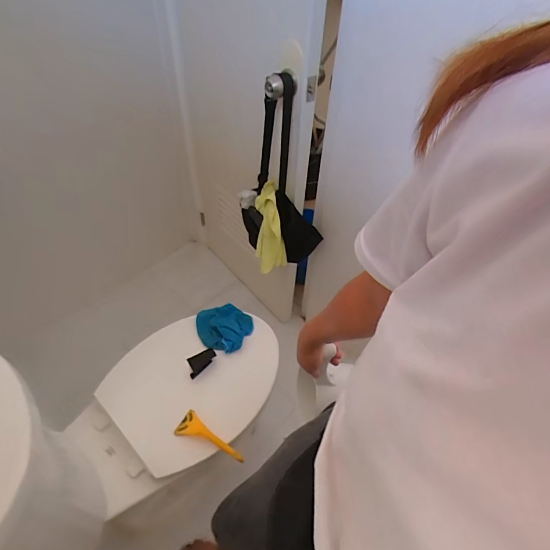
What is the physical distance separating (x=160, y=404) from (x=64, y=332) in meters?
0.75

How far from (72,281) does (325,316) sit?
1.14 metres

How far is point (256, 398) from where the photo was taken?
887 millimetres

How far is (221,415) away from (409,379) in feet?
2.41

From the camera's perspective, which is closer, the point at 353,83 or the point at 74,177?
the point at 353,83

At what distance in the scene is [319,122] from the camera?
1887mm

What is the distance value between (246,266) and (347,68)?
0.90 metres

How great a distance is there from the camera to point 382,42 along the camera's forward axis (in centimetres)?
89.4

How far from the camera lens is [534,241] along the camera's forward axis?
157 mm

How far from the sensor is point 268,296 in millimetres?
1623

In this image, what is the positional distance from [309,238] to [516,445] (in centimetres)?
98.3

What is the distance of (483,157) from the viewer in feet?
0.58

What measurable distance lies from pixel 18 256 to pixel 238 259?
31.11 inches

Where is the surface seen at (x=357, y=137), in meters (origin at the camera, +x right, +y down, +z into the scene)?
(0.247, -0.410, 1.104)

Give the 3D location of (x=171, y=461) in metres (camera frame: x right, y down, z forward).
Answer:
(-0.221, 0.399, 0.794)

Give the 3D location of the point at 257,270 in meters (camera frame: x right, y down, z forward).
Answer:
(-0.073, -0.021, 1.585)

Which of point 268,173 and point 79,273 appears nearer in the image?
point 268,173

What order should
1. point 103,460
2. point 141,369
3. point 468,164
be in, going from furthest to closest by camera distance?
point 141,369 → point 103,460 → point 468,164

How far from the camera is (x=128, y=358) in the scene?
0.94 meters

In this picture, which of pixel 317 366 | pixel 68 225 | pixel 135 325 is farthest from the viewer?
pixel 135 325

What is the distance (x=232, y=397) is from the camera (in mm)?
885

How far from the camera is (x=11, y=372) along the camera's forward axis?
1.869 ft

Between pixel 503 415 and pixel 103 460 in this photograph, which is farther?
pixel 103 460
